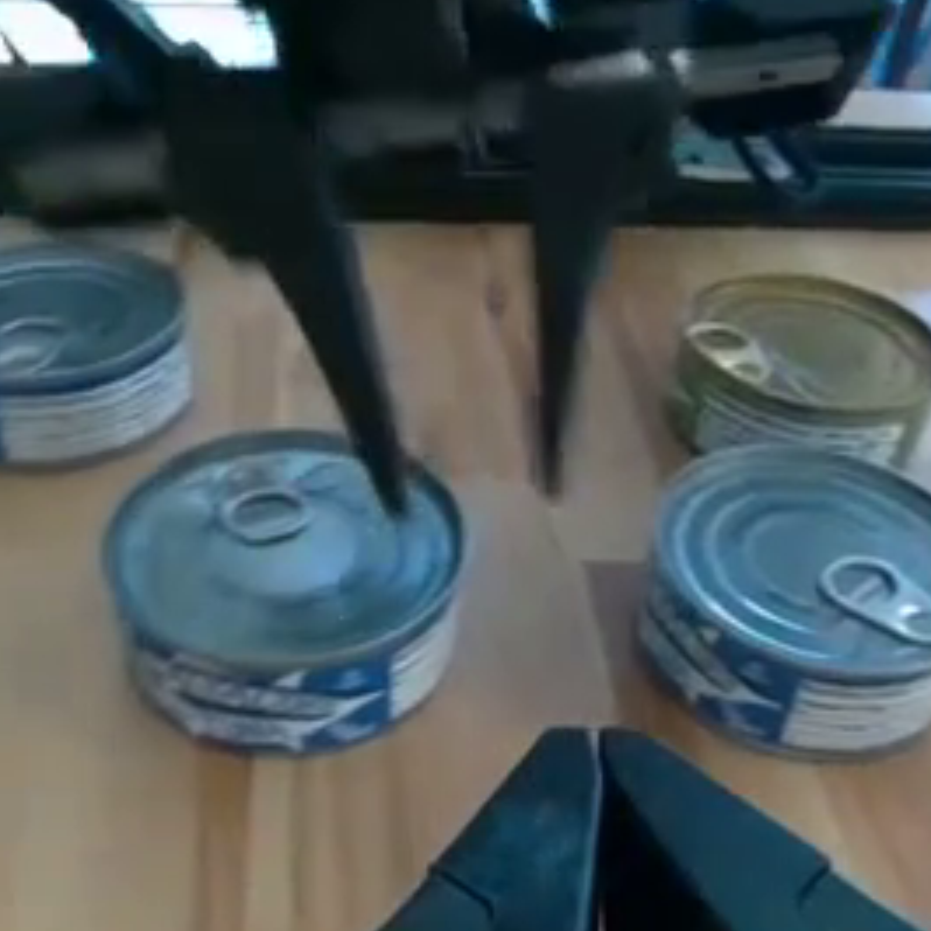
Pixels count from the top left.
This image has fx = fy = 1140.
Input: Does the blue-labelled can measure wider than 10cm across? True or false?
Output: false
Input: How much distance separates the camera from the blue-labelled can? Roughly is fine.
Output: around 26cm
